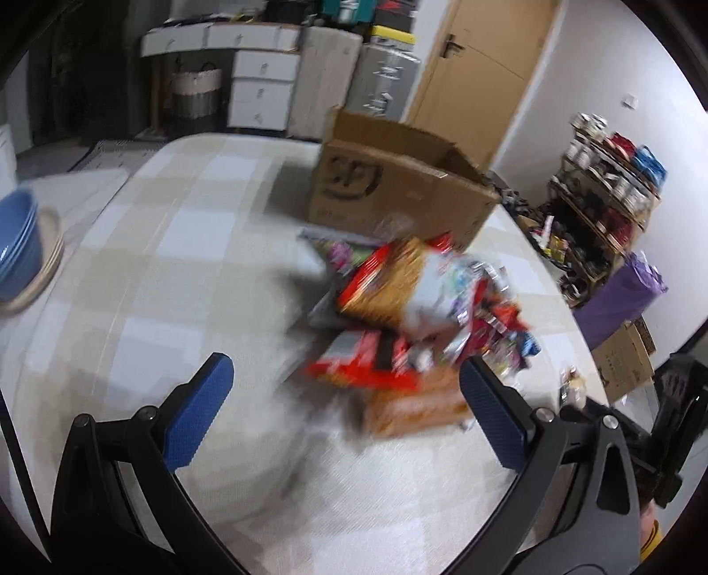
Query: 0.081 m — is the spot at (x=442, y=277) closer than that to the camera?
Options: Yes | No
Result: No
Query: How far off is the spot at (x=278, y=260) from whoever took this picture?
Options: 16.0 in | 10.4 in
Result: 10.4 in
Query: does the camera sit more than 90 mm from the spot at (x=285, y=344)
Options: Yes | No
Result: Yes
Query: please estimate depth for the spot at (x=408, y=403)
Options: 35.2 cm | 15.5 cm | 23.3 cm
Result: 15.5 cm
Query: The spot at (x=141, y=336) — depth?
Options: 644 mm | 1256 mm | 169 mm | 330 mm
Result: 169 mm
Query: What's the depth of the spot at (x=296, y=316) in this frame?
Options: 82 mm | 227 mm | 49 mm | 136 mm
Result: 227 mm
